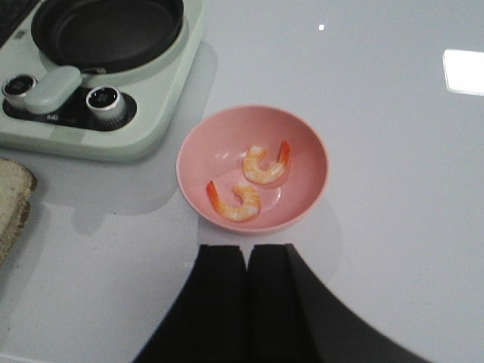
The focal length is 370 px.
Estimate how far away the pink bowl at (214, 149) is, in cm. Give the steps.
Real span ≈ 12.8 cm
Edges: (204, 216), (301, 119)
Span in pixels = √((301 − 204)² + (216 − 119)²) = 137 px
Depth = focal length × real span ÷ span in pixels = 370 × 12.8 ÷ 137 = 34.6 cm
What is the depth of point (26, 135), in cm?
35.2
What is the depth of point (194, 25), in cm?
42.3
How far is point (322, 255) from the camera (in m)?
0.340
